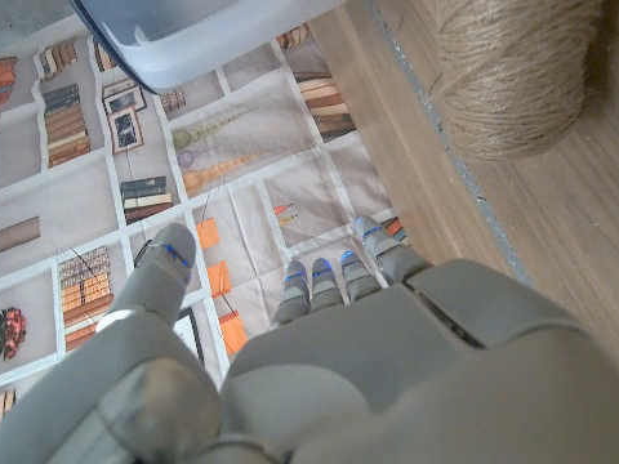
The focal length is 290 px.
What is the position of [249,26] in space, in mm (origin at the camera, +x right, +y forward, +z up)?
(-45, 221, 142)

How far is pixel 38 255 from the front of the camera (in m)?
0.619

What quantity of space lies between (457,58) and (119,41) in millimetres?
222

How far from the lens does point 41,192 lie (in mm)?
669

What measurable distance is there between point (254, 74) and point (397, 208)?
445 mm

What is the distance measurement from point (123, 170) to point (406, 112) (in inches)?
24.15

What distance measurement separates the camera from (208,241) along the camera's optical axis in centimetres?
58.0

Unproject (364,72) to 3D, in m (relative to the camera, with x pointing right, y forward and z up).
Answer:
(0.088, 0.467, 0.234)

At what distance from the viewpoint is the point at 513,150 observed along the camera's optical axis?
155mm

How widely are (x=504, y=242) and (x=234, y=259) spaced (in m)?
0.443

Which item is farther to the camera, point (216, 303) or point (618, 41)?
point (216, 303)

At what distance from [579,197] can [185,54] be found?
0.286 m

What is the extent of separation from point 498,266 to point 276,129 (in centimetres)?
50.3

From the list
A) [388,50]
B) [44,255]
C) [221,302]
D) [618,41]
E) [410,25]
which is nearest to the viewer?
[618,41]

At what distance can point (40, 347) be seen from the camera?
55.5cm

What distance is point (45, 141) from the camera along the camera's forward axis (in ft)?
2.352

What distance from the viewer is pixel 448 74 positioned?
0.163m

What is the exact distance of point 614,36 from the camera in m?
0.140

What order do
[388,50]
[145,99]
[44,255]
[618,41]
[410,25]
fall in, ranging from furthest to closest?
[145,99] → [44,255] → [388,50] → [410,25] → [618,41]

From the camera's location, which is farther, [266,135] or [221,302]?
[266,135]

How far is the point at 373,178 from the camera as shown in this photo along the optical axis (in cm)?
59.0

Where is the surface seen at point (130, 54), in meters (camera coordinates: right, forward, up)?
(-0.128, 0.213, 0.117)

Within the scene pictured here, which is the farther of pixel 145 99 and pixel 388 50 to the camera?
pixel 145 99
